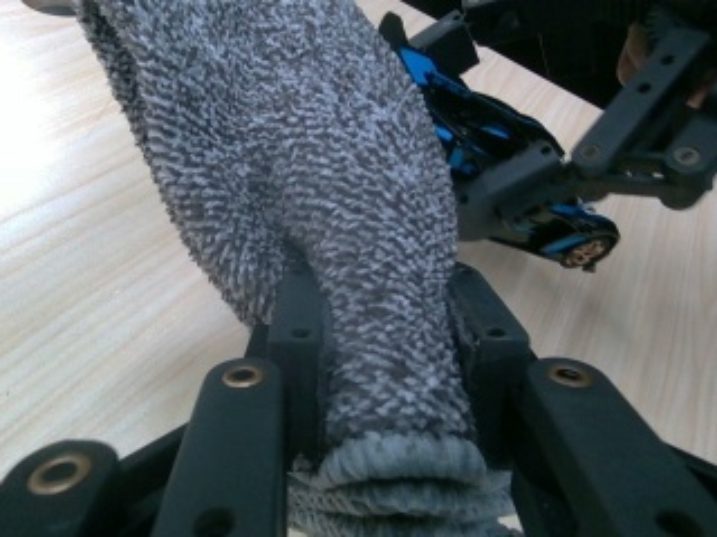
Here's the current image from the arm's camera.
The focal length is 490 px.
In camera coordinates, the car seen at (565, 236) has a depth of 20.0cm.
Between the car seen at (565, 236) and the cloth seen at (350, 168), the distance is 13.2cm.
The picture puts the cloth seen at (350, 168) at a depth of 9.9cm.
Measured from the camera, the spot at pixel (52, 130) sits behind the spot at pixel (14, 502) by 18.8cm.
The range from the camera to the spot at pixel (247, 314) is 11.0cm.
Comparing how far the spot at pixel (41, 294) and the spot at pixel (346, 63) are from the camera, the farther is the spot at pixel (41, 294).
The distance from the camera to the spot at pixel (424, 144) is 11.4cm.
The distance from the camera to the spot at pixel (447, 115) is 17.2cm.
